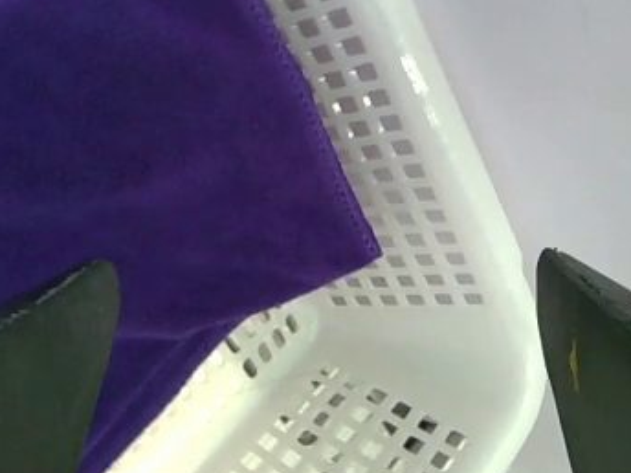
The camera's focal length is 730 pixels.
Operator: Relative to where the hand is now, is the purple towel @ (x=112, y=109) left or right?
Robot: left
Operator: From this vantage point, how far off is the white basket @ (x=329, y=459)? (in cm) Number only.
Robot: 29.8
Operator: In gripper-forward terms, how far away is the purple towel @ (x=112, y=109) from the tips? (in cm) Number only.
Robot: 8.7
